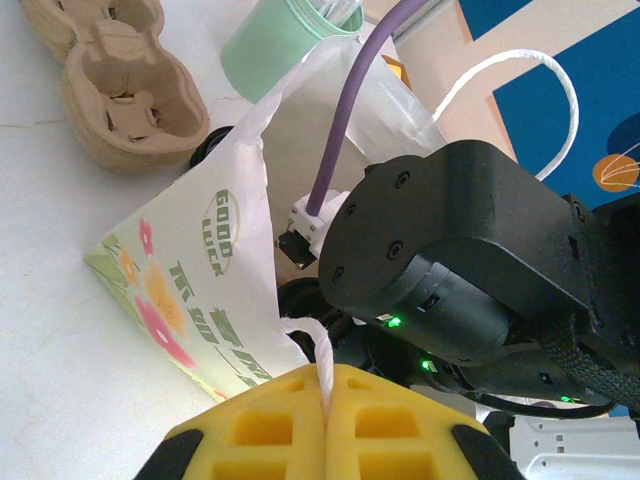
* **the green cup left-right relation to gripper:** Left
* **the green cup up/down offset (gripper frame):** Up by 9.3 cm
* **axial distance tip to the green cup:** 41.6 cm
